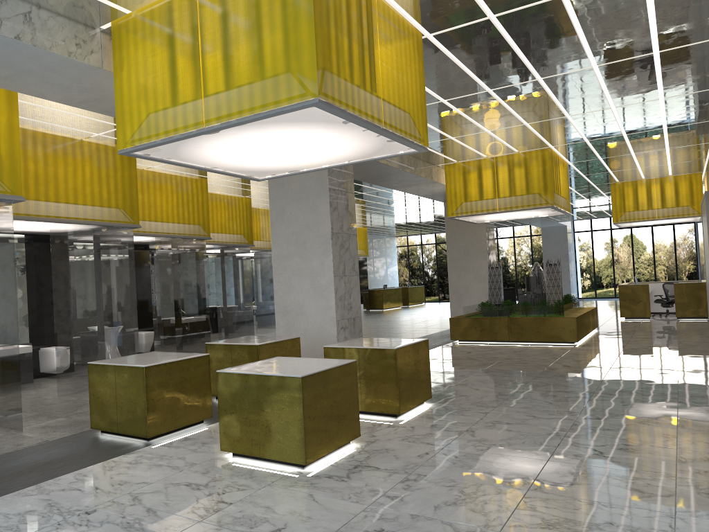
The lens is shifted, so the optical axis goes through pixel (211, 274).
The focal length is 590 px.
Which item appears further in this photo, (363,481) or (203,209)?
(203,209)

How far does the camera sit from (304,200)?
1381cm

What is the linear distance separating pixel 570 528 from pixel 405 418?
4.36 metres

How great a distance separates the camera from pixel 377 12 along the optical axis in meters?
7.54

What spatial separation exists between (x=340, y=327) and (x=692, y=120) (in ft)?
35.3

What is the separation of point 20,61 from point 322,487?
650cm

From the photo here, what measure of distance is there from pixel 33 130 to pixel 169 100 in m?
6.34

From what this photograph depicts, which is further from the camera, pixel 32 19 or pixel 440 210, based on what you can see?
pixel 440 210

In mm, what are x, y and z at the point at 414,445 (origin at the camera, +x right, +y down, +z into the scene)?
(2731, 2289, 7957)

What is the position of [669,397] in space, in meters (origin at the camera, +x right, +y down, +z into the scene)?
(7.82, 2.09, 10.09)

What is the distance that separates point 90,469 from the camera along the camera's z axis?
7.58 m

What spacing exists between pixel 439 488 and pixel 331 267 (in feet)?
24.7

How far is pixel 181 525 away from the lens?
5.64 meters

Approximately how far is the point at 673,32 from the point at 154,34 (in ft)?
26.9

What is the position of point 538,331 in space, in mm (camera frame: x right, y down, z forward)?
(10039, 1731, 18131)

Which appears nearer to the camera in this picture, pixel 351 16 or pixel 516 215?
pixel 351 16

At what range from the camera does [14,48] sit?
24.3 feet

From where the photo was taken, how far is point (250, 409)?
7.46 metres

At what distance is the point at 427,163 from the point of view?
18.9 meters

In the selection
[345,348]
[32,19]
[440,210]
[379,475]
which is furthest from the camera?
[440,210]

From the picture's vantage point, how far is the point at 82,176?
1374cm

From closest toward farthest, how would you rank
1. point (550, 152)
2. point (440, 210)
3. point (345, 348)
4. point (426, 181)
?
point (345, 348) → point (550, 152) → point (426, 181) → point (440, 210)

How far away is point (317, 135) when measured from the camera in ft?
25.1
